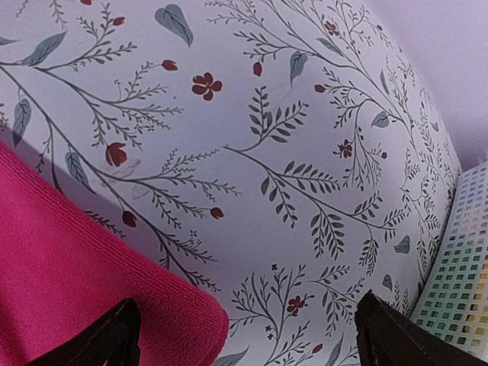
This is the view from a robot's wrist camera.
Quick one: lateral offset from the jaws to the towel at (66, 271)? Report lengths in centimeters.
left 7.8 cm

